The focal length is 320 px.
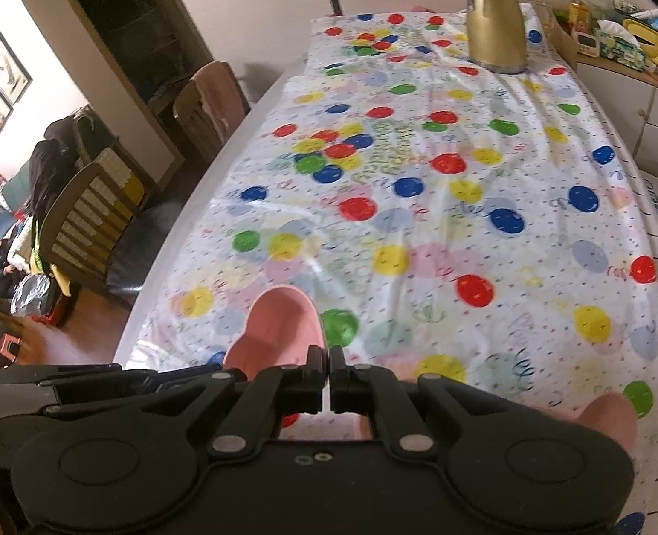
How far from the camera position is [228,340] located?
357 millimetres

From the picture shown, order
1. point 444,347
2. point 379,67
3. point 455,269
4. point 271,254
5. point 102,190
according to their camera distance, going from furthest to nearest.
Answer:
1. point 102,190
2. point 379,67
3. point 271,254
4. point 455,269
5. point 444,347

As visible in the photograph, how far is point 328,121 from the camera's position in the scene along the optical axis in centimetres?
55.0

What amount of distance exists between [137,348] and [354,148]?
45.1 centimetres

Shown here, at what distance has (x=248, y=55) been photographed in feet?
3.50

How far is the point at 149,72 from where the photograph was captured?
235.1 cm

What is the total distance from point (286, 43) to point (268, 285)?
1.07m

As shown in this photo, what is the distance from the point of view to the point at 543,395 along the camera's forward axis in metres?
0.23

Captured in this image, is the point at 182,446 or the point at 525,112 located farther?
the point at 525,112

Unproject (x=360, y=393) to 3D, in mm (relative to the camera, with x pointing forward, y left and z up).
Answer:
(92, -10, -39)

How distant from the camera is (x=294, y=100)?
0.64 meters

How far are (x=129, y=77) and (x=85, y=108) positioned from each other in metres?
1.19

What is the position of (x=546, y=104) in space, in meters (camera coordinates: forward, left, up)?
(0.432, -0.405, 0.307)

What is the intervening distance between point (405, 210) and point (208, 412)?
35.7cm

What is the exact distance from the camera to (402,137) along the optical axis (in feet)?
1.53

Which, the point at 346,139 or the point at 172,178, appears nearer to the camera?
the point at 346,139

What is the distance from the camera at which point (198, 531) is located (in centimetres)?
3.2

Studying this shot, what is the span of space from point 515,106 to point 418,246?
1.201 feet

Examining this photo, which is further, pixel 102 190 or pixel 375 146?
pixel 102 190

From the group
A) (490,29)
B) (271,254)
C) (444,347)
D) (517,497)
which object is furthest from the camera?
(490,29)

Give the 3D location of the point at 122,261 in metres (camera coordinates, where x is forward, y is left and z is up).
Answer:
(1.053, 0.807, 0.029)

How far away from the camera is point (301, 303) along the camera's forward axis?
0.17 m

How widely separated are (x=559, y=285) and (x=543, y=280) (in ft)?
0.07
